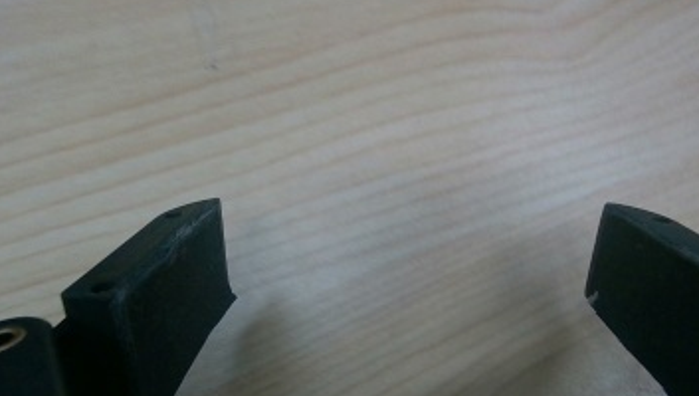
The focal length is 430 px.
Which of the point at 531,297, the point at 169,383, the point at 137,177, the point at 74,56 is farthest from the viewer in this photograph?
the point at 74,56

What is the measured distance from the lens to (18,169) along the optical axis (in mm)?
140

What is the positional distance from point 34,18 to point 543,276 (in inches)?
8.16

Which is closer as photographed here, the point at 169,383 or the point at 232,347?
the point at 169,383

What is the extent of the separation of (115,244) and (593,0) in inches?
7.21

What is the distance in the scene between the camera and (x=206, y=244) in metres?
0.086

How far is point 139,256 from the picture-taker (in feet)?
0.234

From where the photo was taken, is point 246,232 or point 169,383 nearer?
point 169,383

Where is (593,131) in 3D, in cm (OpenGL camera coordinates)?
(7.5, 2.1, -13.0)

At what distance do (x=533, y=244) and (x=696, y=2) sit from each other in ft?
0.398

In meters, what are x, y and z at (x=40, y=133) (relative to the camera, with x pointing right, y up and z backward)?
(-0.102, 0.021, -0.146)

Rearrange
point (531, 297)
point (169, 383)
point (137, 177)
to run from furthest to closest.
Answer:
point (137, 177) > point (531, 297) > point (169, 383)

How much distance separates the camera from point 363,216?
122mm

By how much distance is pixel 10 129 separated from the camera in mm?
148

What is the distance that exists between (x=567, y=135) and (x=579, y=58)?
0.034 meters

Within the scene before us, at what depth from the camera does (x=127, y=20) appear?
0.560ft

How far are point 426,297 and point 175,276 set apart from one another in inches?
2.42

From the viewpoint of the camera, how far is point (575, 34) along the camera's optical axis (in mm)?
150

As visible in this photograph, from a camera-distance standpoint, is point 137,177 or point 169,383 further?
point 137,177

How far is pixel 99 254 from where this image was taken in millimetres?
123

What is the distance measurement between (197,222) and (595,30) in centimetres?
14.9

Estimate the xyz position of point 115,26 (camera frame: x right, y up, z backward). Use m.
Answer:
(-0.089, 0.066, -0.170)

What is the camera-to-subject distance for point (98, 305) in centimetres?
6.2
